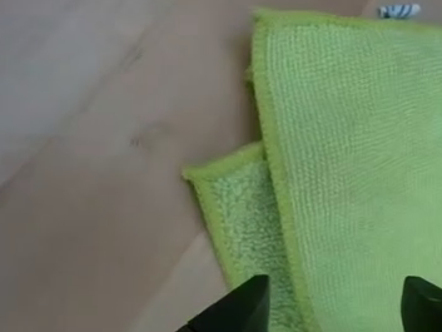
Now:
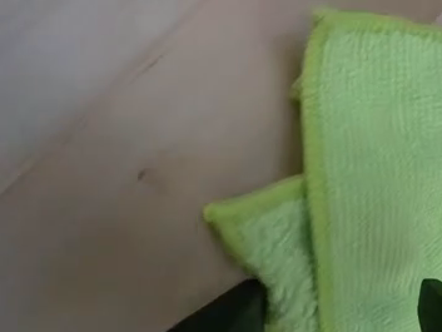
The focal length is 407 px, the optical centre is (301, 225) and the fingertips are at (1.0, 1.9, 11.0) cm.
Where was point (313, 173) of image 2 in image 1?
[270, 141]
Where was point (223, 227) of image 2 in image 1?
[198, 184]
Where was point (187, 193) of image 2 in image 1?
[169, 154]
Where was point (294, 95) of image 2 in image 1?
[248, 78]
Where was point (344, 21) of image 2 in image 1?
[280, 18]
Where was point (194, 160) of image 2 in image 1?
[172, 130]
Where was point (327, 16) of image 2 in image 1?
[264, 14]
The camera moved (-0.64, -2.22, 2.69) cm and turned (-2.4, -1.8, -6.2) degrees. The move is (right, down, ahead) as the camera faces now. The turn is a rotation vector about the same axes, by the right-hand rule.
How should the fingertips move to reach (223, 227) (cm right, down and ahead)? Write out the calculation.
Match in image 1: (198, 184)
Lens distortion: small
Without the rotation = (198, 184) rotated by (2.4, 1.8, 6.2) degrees = (217, 157)
Shift in y = 157 − 227 = -70 px
Pixels from centre = 157 − 225 = -68 px
Depth = (focal length × move down − pixels from centre × move ahead) ÷ shift = (407 × (-2.22) − (-68) × 2.69) ÷ (-70) = (-903.54 − (-182.92)) ÷ (-70) = -720.62 ÷ (-70) = 10.3 cm
Right of the camera = (x − centre x) × depth ÷ focal length = (223 − 301) × 10.3 ÷ 407 = -2.0 cm
Down from the camera = (y − centre y) × depth ÷ focal length = (227 − 225) × 10.3 ÷ 407 = 0.1 cm
From the fingertips = (right, down, depth) − fingertips = (-2.0, 0.1, 10.3) − (1.0, 1.9, 11.0) = (-3.0, -1.8, -0.7) cm
Between the fingers? no
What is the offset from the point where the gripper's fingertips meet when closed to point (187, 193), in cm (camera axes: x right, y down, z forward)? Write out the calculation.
Match in image 1: (169, 154)
Lens distortion: small
Without the rotation = (169, 154) rotated by (2.4, 1.8, 6.2) degrees = (191, 124)
Shift in y = 124 − 193 = -69 px
Pixels from centre = 124 − 225 = -101 px
Depth = (focal length × move down − pixels from centre × move ahead) ÷ shift = (407 × (-2.22) − (-101) × 2.69) ÷ (-69) = (-903.54 − (-271.69)) ÷ (-69) = -631.85 ÷ (-69) = 9.2 cm
Right of the camera = (x − centre x) × depth ÷ focal length = (187 − 301) × 9.2 ÷ 407 = -2.6 cm
Down from the camera = (y − centre y) × depth ÷ focal length = (193 − 225) × 9.2 ÷ 407 = -0.7 cm
From the fingertips = (right, down, depth) − fingertips = (-2.6, -0.7, 9.2) − (1.0, 1.9, 11.0) = (-3.6, -2.6, -1.8) cm
Between the fingers? no
